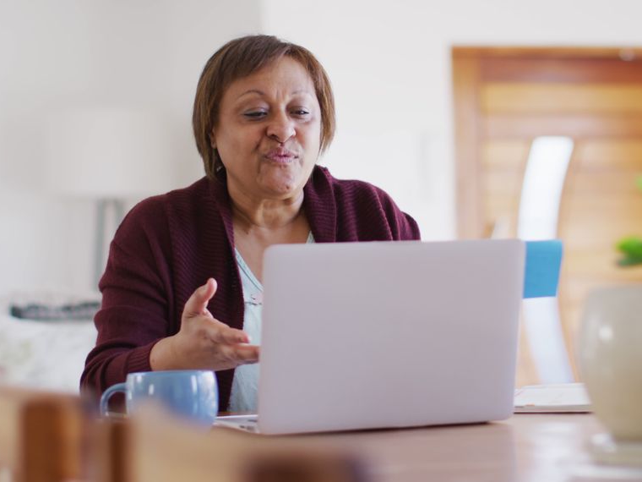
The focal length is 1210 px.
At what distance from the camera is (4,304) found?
12.1ft

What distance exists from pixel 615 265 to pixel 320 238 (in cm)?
114

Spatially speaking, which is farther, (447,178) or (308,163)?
(447,178)

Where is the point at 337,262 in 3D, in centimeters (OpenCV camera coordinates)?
(2, 2, 127)

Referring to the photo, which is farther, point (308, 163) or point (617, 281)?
point (617, 281)

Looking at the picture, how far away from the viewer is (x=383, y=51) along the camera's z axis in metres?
4.93

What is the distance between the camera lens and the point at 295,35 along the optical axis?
189 inches

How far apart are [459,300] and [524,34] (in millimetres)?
3915

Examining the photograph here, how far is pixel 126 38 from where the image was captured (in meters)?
5.65

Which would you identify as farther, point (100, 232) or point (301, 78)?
point (100, 232)

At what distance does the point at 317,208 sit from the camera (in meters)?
2.11

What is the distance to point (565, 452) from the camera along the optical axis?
3.72 feet

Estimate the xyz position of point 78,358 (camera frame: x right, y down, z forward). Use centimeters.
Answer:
(-62, 30, 308)

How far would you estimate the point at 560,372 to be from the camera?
4.96m

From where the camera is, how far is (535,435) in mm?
1292

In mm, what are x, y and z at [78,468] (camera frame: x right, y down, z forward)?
(-155, 145, 772)

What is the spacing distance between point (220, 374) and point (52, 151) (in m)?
3.47

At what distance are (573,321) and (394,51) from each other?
1.42m

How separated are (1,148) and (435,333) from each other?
14.5ft

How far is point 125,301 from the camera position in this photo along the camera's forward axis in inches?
74.7

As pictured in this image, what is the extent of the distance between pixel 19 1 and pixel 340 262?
4565 millimetres
